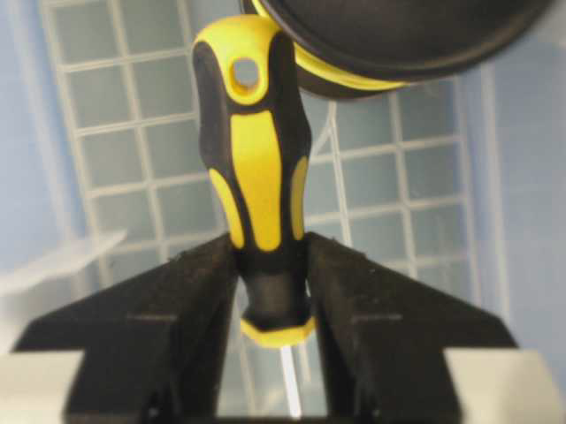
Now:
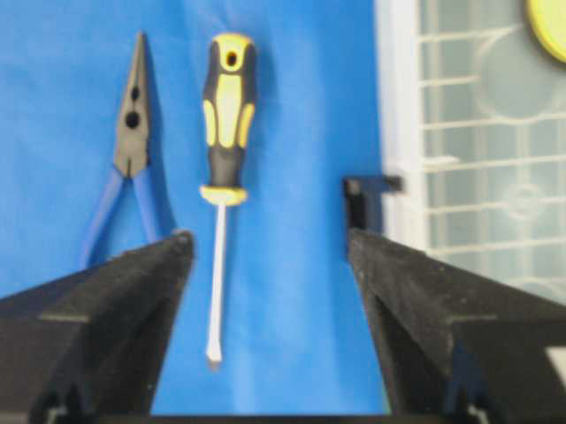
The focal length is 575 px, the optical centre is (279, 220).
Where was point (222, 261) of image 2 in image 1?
out of view
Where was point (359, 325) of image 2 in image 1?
out of view
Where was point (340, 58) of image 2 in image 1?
out of view
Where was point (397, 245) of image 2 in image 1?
on the gripper
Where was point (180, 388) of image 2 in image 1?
out of view
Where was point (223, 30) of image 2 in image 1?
out of view
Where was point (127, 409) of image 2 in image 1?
on the gripper
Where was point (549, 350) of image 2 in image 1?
on the gripper
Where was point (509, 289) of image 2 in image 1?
on the gripper
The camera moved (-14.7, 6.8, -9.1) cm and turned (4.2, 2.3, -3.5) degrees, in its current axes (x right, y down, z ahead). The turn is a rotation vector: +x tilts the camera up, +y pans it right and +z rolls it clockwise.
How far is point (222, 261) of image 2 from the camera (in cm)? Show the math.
Match in image 1: out of view, so can't triangulate
Depth ≈ 31.0 cm
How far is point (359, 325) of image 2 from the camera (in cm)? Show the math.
Match in image 1: out of view, so can't triangulate
Depth ≈ 31.9 cm
